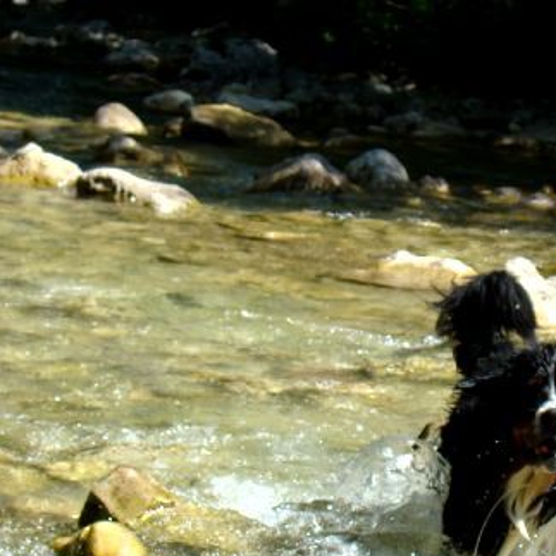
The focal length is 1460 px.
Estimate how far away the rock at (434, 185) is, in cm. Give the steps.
Opposite edges: (417, 184), (451, 190)
Real size ≈ 31.0 cm
Apparent size = sqrt((451 - 417)^2 + (190 - 184)^2) = 35 px
Distance from the camera = focal length * real size / apparent size = 1460 * 31.0 / 35 = 1293.1 cm
